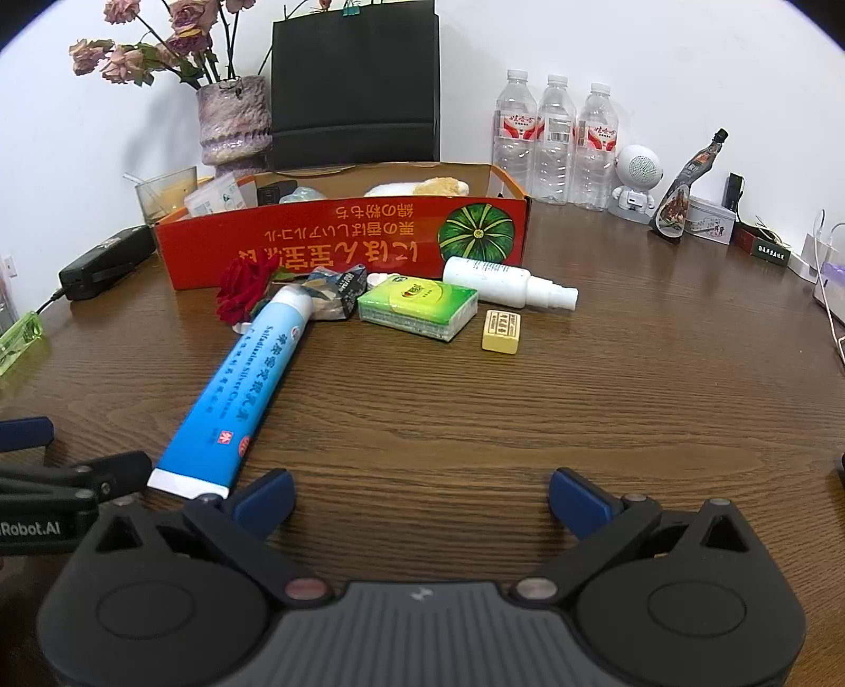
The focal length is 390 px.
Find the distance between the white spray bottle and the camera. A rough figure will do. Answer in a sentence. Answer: The depth of the white spray bottle is 10 inches.
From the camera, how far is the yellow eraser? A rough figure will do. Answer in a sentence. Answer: The yellow eraser is at a depth of 9 inches.
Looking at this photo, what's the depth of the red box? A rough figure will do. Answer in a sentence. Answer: In camera coordinates, the red box has a depth of 11 inches.
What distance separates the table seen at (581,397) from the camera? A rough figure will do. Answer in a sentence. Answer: The z-distance from the camera to the table is 8 inches.
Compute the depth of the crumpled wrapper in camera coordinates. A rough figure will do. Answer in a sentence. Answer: Along the camera's viewing axis, the crumpled wrapper is 10 inches out.
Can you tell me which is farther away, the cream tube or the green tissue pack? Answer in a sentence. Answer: Between the cream tube and the green tissue pack, the greater distance from the camera belongs to the green tissue pack.
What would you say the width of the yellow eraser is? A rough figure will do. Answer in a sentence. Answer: To grasp the yellow eraser, the gripper must open about 1 inch.
